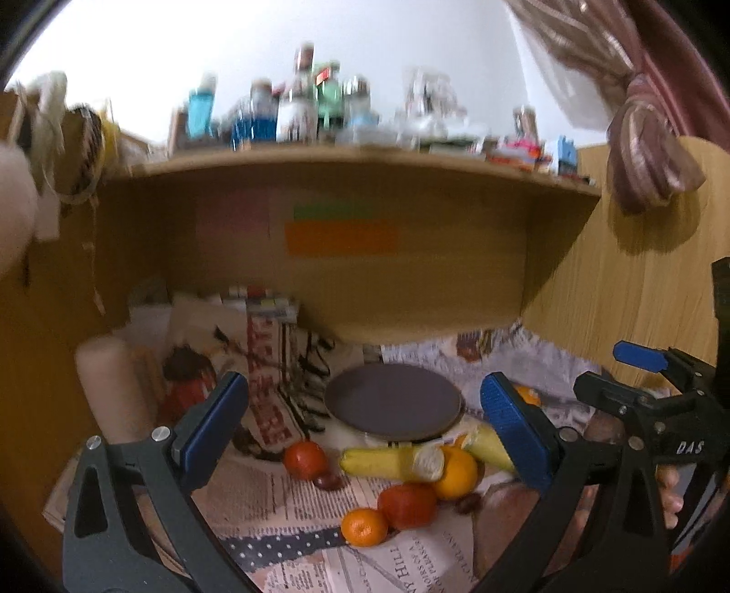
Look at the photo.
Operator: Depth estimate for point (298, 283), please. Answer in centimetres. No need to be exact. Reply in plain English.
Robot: Measured from the camera, point (298, 283) is 50 centimetres away.
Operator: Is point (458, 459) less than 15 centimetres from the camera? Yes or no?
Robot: No.
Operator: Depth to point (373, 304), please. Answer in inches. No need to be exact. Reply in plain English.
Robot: Looking through the camera, point (373, 304) is about 21 inches away.
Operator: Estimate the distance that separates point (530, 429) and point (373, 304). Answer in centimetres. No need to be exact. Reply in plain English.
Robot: The real-world distance between point (530, 429) and point (373, 304) is approximately 47 centimetres.
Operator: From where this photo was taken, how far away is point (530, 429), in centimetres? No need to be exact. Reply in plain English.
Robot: The depth of point (530, 429) is 7 centimetres.
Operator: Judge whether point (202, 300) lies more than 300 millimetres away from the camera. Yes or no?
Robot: Yes.
